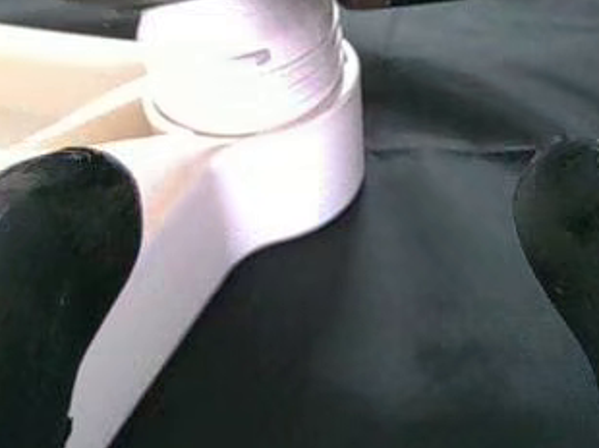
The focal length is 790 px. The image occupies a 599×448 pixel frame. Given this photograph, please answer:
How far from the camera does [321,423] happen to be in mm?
180

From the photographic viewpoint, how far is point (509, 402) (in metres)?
0.18

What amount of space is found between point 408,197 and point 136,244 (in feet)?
0.45

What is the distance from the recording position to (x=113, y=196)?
0.294ft

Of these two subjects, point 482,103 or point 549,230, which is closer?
point 549,230

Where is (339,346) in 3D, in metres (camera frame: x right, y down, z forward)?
(0.009, 0.029, 0.194)

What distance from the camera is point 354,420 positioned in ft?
0.59

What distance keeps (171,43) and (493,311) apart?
0.10 metres

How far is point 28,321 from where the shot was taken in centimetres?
7.1

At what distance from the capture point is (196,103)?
0.19m

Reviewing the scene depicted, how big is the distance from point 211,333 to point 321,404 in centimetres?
3.6

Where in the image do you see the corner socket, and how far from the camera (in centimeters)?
(257, 141), 19.4 centimeters

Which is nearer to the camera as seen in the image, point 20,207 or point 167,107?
point 20,207

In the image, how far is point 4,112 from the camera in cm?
26.3

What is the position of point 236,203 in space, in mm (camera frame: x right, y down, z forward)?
(-16, -6, 205)

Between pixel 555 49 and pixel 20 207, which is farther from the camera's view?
pixel 555 49

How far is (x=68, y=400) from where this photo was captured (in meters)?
0.08

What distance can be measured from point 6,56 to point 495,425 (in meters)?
0.18
